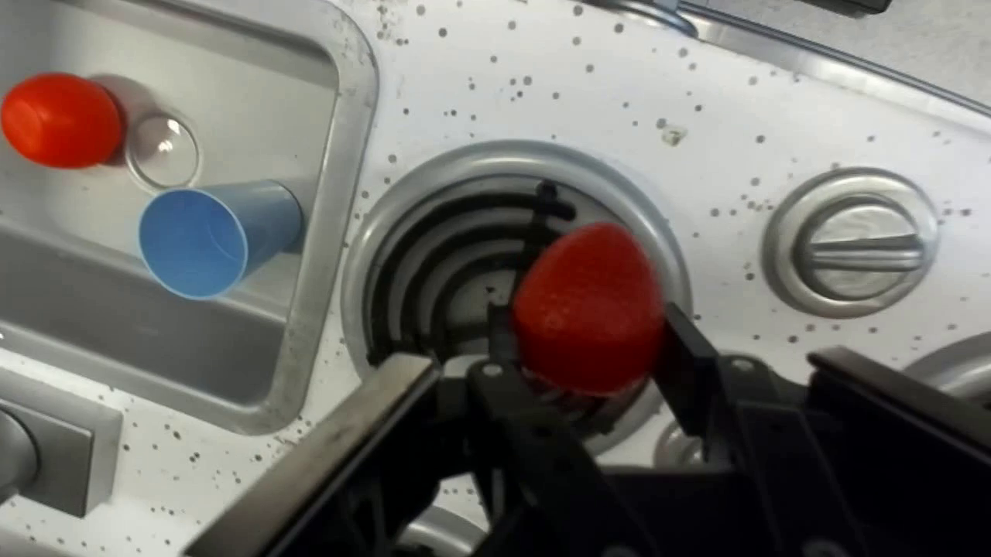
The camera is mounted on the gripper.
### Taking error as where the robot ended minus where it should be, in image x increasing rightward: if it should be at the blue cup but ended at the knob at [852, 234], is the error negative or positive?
positive

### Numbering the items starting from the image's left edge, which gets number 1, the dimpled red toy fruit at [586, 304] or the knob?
the dimpled red toy fruit

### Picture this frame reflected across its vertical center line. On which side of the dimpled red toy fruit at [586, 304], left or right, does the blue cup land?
right

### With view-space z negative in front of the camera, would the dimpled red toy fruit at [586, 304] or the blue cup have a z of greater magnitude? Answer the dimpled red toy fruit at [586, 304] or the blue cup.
the blue cup

